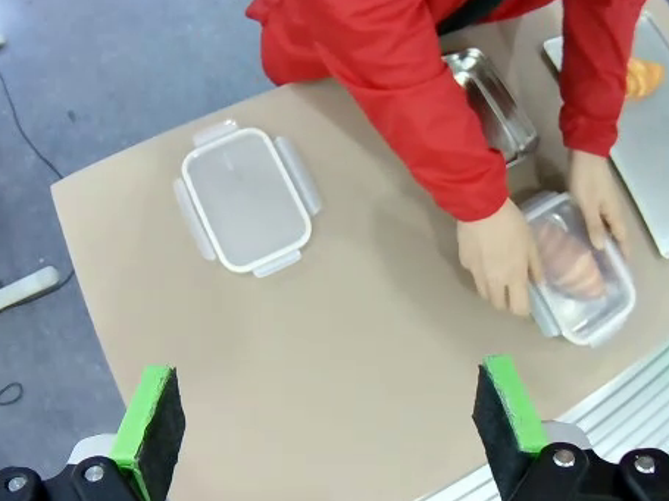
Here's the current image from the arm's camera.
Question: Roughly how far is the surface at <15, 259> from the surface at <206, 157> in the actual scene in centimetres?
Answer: 122 cm.

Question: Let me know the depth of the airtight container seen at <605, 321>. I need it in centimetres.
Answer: 67 cm.

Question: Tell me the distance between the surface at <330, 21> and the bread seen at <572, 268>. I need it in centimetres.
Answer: 45 cm.

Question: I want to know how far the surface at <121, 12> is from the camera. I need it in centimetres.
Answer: 174 cm.

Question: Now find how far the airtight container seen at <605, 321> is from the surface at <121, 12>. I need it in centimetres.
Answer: 186 cm.

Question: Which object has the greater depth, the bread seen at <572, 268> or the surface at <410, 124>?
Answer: The bread seen at <572, 268>.

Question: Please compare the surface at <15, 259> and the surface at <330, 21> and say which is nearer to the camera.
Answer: The surface at <330, 21>.

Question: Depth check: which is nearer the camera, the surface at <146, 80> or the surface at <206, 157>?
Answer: The surface at <206, 157>.

